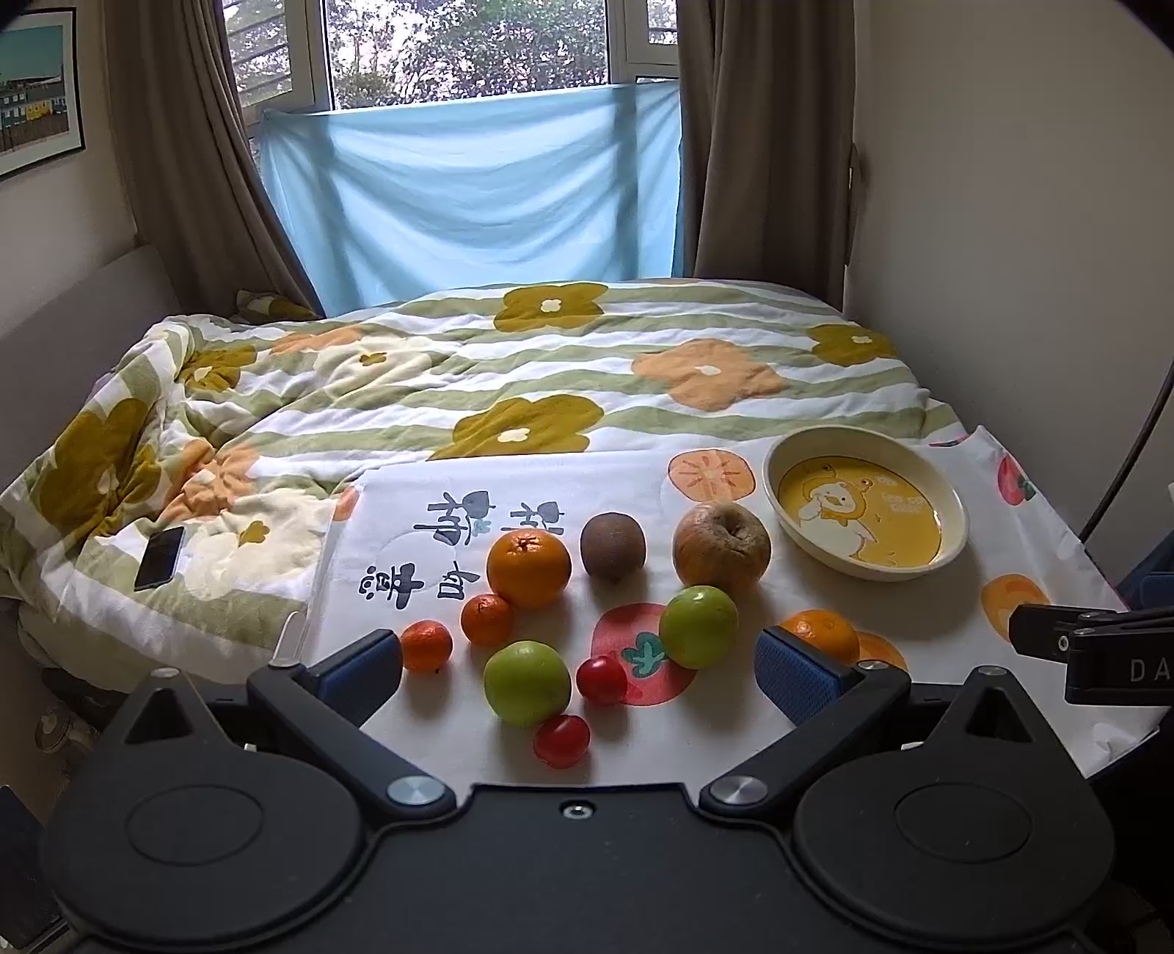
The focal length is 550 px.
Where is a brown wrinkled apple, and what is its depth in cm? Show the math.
Pixel: (719, 541)
Endpoints: (673, 547), (770, 547)
Span in pixels = 770 - 673 = 97 px
Real span ≈ 6.8 cm
Distance from the camera = focal length × real span / span in pixels = 550 × 6.8 / 97 = 38.6 cm
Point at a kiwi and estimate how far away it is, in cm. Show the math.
Pixel: (613, 551)
Endpoints: (580, 547), (646, 547)
Span in pixels = 646 - 580 = 66 px
Real span ≈ 4.8 cm
Distance from the camera = focal length × real span / span in pixels = 550 × 4.8 / 66 = 40.0 cm
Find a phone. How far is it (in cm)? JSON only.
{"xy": [161, 555], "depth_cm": 69.1}
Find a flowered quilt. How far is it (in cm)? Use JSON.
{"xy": [242, 435], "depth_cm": 95.3}
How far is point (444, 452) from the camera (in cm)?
86.4
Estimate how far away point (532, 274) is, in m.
1.61
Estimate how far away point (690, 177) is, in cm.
135.8
